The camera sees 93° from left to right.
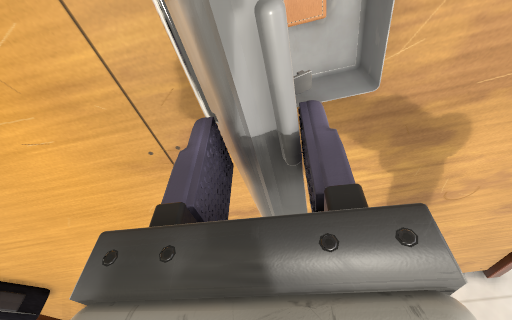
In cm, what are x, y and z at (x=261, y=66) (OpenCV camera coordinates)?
(0.2, -3.3, 8.5)

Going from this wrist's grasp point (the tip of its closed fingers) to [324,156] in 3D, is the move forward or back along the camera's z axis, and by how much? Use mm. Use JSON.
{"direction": "back", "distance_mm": 44}

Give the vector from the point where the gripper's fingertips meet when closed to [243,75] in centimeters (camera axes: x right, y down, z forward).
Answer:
(-0.8, -1.8, -4.6)

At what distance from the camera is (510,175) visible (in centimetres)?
51.2

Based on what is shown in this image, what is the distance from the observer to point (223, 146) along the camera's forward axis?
0.427 feet

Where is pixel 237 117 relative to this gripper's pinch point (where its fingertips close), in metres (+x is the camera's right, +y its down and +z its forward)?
(-0.011, -0.005, -0.031)

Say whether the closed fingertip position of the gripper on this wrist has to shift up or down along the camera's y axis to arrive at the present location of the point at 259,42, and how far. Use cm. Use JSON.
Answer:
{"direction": "up", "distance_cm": 2.6}

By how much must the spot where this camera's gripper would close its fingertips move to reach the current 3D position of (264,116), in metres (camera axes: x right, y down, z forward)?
(0.000, -0.006, -0.031)

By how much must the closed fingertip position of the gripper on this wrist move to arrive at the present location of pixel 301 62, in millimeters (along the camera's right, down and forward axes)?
(54, -110, 174)

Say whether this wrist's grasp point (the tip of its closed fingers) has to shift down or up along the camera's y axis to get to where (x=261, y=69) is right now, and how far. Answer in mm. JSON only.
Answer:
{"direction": "up", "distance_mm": 20}

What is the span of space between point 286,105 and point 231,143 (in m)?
0.065

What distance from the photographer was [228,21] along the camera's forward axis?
0.238 feet

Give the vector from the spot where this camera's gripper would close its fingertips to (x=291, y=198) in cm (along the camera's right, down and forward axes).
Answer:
(1.8, 3.5, 1.5)

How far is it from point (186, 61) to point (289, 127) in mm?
90

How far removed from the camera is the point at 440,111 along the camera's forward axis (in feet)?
1.243

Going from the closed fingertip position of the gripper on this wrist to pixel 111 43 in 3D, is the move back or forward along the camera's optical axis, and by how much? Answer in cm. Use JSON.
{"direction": "forward", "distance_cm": 15.0}

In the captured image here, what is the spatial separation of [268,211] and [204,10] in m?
0.114

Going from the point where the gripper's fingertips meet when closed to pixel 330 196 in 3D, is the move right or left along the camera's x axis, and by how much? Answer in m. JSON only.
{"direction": "right", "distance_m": 0.020}

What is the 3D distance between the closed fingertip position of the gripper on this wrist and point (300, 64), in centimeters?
21.4

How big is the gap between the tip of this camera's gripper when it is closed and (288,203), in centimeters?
4.5
